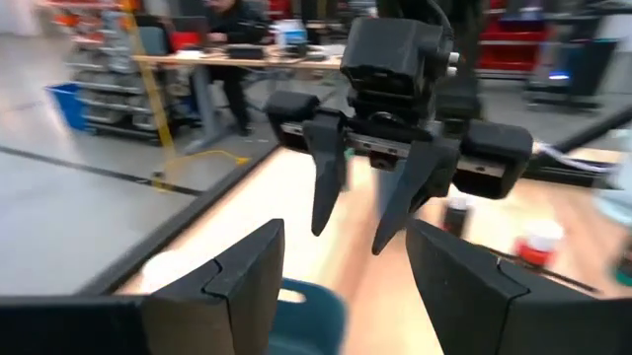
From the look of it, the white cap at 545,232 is 314 millimetres from the camera.
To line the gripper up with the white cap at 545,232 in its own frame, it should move 215 millimetres right and 101 millimetres down.
